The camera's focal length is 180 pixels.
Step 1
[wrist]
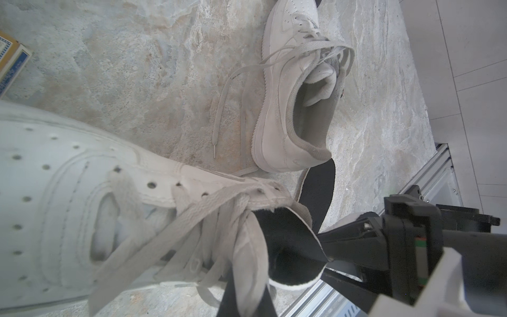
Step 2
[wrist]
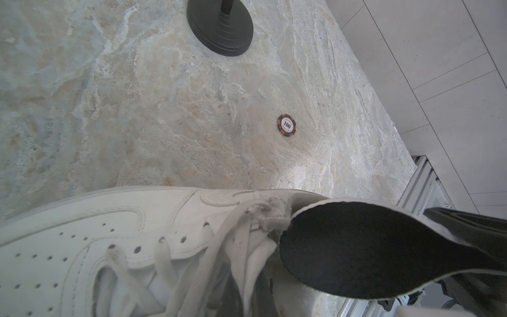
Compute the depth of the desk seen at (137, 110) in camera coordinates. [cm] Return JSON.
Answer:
{"result_cm": 22.3}
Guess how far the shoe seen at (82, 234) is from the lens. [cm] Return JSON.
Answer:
{"result_cm": 11.3}
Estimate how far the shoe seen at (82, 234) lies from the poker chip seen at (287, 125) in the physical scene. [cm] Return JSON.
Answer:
{"result_cm": 29.5}
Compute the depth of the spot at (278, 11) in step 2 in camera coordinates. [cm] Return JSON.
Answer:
{"result_cm": 37.0}
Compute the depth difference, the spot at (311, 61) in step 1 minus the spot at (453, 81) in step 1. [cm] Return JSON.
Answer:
{"result_cm": -28.5}
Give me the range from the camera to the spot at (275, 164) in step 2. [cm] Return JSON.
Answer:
{"result_cm": 29.5}
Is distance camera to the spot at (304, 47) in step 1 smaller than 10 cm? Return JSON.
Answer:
{"result": false}
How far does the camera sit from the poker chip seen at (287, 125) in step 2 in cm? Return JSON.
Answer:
{"result_cm": 32.1}
